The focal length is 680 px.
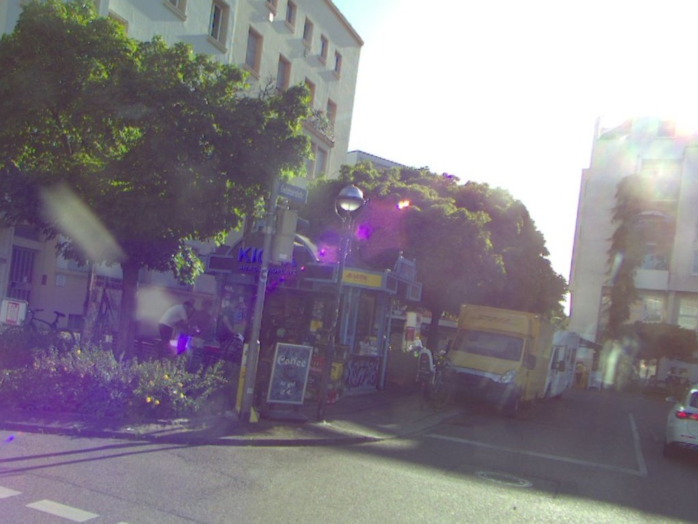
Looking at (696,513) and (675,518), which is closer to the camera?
(675,518)

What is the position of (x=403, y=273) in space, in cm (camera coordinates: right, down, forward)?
(119, 28, 1611)

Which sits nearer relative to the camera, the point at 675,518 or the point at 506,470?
the point at 675,518

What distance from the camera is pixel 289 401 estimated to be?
1060 centimetres

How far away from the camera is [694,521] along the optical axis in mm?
8210

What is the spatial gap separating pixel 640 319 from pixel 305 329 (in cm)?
3834

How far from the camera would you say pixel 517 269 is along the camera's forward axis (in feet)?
82.6

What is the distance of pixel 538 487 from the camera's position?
876cm

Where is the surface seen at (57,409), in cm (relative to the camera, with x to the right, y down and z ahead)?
(-358, 175, 780)

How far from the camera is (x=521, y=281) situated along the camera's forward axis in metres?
25.4

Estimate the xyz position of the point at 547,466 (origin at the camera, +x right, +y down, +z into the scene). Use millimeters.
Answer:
(2955, 2987, 10712)

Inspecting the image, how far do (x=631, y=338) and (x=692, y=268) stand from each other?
841 centimetres

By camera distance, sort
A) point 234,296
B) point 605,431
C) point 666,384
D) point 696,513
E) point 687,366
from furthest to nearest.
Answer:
point 687,366, point 666,384, point 605,431, point 234,296, point 696,513

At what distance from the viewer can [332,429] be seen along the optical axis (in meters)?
10.6

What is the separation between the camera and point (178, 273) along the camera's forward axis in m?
9.92

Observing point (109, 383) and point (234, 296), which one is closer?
point (109, 383)

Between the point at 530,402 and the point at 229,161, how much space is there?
15104 millimetres

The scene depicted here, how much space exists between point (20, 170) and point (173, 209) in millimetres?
2475

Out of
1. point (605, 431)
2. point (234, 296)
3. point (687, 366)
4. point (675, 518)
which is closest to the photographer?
point (675, 518)

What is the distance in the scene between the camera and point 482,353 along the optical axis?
18.5 meters

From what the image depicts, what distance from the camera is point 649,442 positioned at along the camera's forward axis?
660 inches

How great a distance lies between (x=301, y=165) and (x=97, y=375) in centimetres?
419

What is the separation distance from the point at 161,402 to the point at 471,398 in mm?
10663
